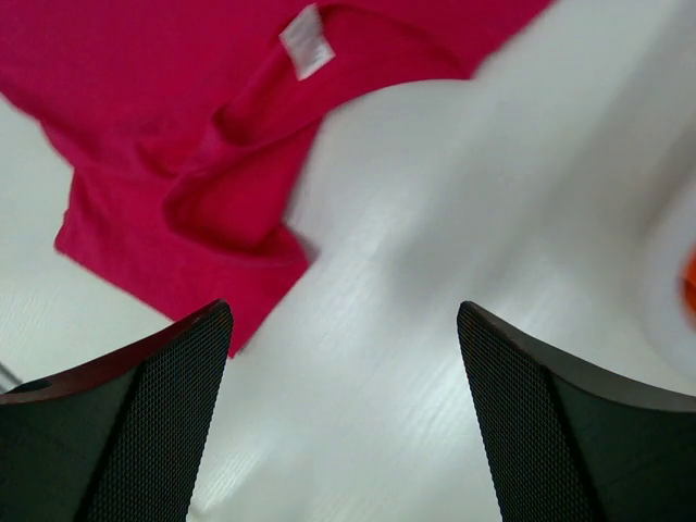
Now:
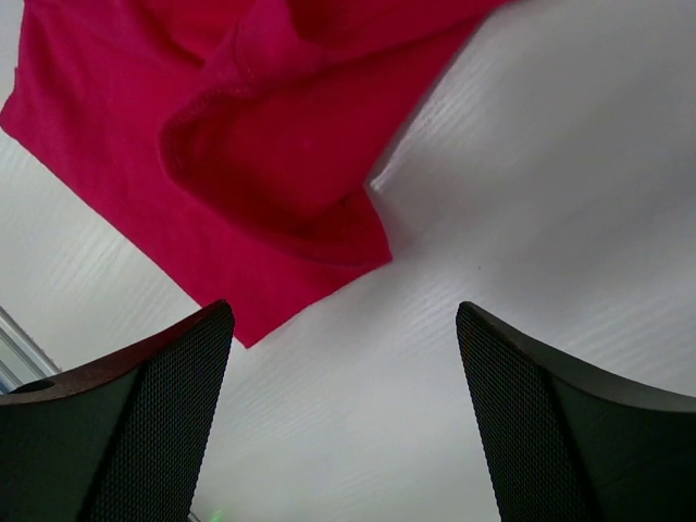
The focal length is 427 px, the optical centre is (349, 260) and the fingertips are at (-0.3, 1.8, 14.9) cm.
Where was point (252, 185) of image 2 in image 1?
[215, 231]
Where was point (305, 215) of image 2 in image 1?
[248, 244]
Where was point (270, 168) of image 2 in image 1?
[223, 220]
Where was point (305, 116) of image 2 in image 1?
[237, 189]
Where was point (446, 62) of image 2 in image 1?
[305, 148]
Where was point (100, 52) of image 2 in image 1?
[119, 188]
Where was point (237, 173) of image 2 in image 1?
[205, 225]
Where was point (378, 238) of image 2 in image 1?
[298, 251]
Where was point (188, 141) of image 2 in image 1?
[177, 211]
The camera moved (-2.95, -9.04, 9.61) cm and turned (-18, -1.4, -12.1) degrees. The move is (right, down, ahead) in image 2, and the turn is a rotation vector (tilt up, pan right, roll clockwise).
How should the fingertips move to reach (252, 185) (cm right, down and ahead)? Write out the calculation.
In image 1: (215, 231)
Lens distortion: small
Corrected for the turn = (215, 231) rotated by (18, 1.4, 12.1) degrees = (240, 61)
Disparity in y = 61 - 185 = -124 px
Pixels from centre = 61 - 260 = -199 px
Depth = (focal length × move down - pixels from centre × move ahead) / disparity = (427 × (-9.04) - (-199) × 9.61) / (-124) = (-3860.08 - (-1912.39)) / (-124) = -1947.69 / (-124) = 15.7 cm
Right of the camera = (x - centre x) × depth / focal length = (252 - 349) × 15.7 / 427 = -3.6 cm
Down from the camera = (y - centre y) × depth / focal length = (185 - 260) × 15.7 / 427 = -2.8 cm
From the fingertips = (right, down, depth) - fingertips = (-3.6, -2.8, 15.7) - (-0.3, 1.8, 14.9) = (-3.3, -4.6, 0.8) cm
If I closed now, would that point be between the fingertips? no
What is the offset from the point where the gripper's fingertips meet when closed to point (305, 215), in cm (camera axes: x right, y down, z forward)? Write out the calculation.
In image 1: (248, 244)
Lens distortion: small
Corrected for the turn = (248, 244) rotated by (18, 1.4, 12.1) degrees = (273, 83)
Disparity in y = 83 - 215 = -132 px
Pixels from centre = 83 - 260 = -177 px
Depth = (focal length × move down - pixels from centre × move ahead) / disparity = (427 × (-9.04) - (-177) × 9.61) / (-132) = (-3860.08 - (-1700.97)) / (-132) = -2159.11 / (-132) = 16.4 cm
Right of the camera = (x - centre x) × depth / focal length = (305 - 349) × 16.4 / 427 = -1.7 cm
Down from the camera = (y - centre y) × depth / focal length = (215 - 260) × 16.4 / 427 = -1.7 cm
From the fingertips = (right, down, depth) - fingertips = (-1.7, -1.7, 16.4) - (-0.3, 1.8, 14.9) = (-1.4, -3.5, 1.5) cm
If I closed now, would that point be between the fingertips? no
